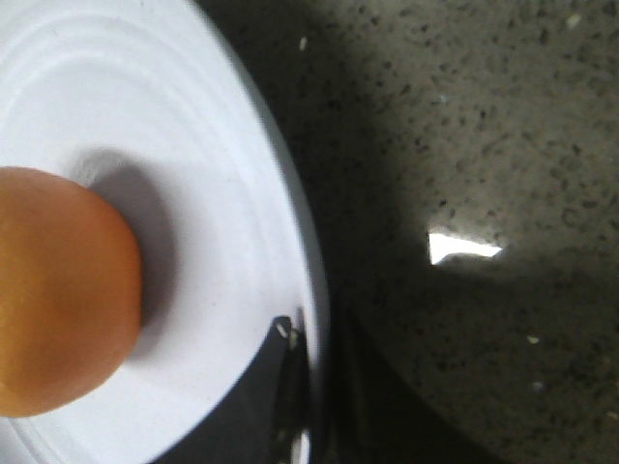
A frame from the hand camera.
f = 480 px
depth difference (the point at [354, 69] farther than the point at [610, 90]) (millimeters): 26
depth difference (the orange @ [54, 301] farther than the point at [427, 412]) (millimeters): 49
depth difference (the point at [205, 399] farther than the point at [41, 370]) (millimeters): 28
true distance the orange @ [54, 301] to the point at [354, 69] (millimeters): 98
